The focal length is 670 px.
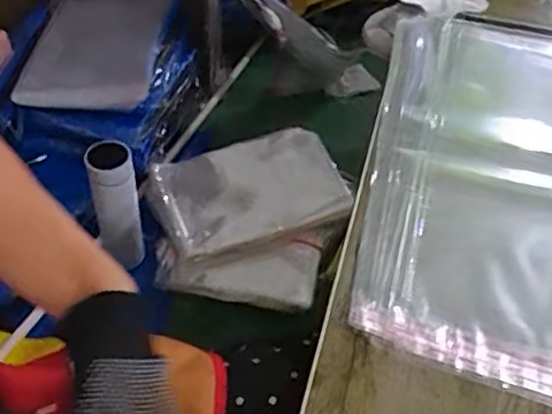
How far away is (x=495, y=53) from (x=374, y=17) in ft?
0.494

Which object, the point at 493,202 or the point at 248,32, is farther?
the point at 248,32

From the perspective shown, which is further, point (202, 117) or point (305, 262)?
point (202, 117)

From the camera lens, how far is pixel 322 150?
125.4cm

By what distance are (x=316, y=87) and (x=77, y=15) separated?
0.500 metres

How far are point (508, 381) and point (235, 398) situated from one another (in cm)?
19.3

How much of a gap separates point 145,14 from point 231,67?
28.4cm

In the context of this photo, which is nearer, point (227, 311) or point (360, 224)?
point (360, 224)

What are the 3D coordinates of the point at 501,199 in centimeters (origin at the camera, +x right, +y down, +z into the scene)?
(20.4, -0.7, 61.6)

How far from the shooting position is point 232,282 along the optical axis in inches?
41.48

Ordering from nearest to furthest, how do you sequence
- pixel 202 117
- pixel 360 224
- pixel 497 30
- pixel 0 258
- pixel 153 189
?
pixel 0 258 < pixel 360 224 < pixel 497 30 < pixel 153 189 < pixel 202 117

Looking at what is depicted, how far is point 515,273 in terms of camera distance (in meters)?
0.546

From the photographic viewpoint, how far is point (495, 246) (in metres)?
0.570

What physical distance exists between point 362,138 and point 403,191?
2.477ft

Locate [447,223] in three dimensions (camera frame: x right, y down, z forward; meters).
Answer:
(0.150, 0.015, 0.594)

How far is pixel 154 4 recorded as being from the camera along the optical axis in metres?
1.259

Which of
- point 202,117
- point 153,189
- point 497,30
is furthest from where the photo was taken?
point 202,117

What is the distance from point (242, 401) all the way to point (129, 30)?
0.902 metres

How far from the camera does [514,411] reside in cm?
45.8

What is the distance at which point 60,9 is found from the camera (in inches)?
48.89

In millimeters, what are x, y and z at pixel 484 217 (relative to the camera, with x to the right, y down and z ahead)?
(183, 10, 598)

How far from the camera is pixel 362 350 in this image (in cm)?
48.2

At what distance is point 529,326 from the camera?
510 mm
